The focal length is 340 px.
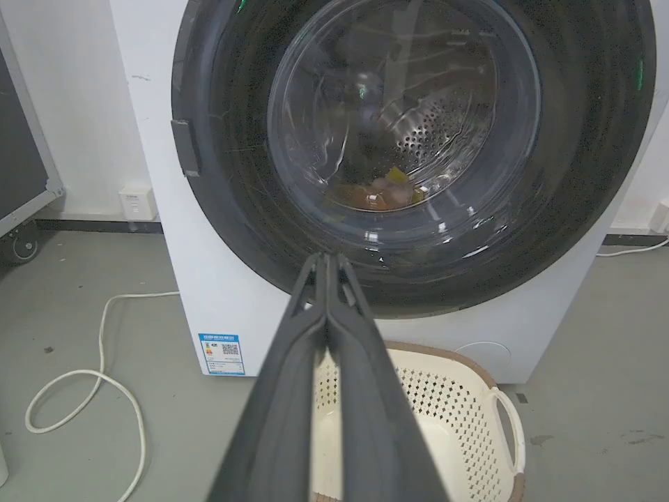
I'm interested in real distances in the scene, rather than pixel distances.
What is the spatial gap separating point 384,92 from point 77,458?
2.400 ft

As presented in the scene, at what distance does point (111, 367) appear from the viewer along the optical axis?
0.69m

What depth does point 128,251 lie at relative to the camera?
3.417ft

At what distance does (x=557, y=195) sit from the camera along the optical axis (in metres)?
0.39

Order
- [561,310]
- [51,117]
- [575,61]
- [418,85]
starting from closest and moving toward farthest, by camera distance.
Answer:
[575,61] < [418,85] < [561,310] < [51,117]

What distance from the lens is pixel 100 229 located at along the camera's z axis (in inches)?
44.42

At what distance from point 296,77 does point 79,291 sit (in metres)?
0.86

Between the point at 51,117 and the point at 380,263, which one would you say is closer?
the point at 380,263

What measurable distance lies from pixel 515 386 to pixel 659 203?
33.90 inches

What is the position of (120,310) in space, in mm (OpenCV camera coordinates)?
(-528, 148, 832)

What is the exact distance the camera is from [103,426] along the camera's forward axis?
0.59 m

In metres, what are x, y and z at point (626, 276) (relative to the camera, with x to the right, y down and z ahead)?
(0.845, 0.074, 0.966)

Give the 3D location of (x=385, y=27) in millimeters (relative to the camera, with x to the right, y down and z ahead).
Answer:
(55, -242, 360)

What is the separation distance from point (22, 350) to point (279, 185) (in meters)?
0.74

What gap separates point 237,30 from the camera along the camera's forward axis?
32.7 centimetres

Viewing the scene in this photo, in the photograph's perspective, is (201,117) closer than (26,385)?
Yes

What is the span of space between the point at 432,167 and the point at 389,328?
0.26 m

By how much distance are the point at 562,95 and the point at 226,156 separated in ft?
1.21

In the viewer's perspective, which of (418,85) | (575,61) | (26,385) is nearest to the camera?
(575,61)

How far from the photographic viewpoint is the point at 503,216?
16.89 inches

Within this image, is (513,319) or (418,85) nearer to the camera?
(418,85)

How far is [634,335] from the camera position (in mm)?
785

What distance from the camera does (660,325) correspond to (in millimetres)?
812
